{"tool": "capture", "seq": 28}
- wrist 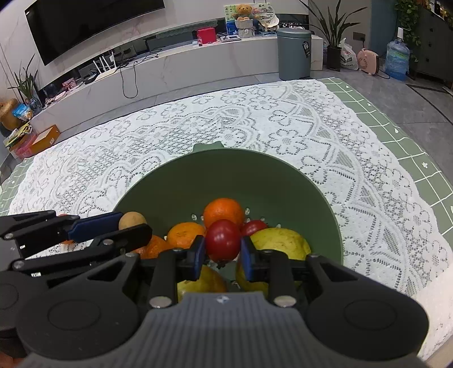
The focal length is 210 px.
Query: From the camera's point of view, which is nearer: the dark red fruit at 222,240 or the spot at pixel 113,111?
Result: The dark red fruit at 222,240
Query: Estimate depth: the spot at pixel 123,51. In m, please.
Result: 1.39 metres
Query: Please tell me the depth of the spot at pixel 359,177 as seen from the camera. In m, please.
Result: 0.26 metres
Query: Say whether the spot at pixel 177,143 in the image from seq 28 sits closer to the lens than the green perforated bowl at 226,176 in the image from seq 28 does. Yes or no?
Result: No
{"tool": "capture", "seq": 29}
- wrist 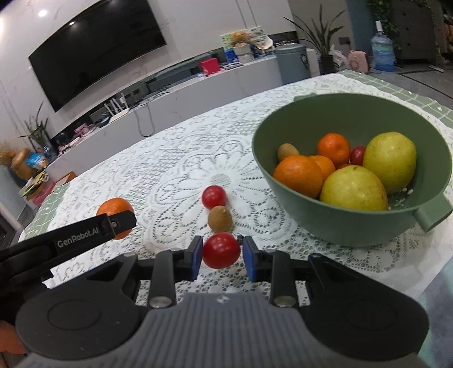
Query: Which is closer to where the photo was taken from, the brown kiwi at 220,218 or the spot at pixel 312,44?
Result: The brown kiwi at 220,218
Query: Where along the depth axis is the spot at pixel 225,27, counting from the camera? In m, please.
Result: 1.45 metres
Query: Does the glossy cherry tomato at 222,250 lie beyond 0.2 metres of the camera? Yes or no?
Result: No
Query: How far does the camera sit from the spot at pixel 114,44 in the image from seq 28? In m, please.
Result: 1.32 metres
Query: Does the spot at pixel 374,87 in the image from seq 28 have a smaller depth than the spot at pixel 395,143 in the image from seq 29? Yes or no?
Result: No
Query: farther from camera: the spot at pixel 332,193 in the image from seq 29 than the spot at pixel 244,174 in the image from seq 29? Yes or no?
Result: No
